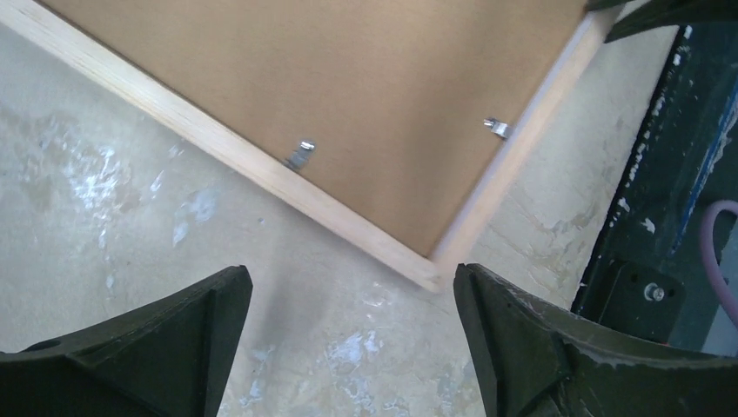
Does pixel (x=99, y=192) or pixel (x=388, y=321) sit farther from the camera?

Pixel (x=388, y=321).

Tell me the distance from the viewpoint to pixel (x=371, y=196). I need it in cm.

Roughly 22.0 cm.

Estimate the camera's range to pixel (x=251, y=106). I need it in cm.

Roughly 19.7 cm.

What depth does the camera see pixel (x=399, y=235) at in cm?

Roughly 22.6 cm.

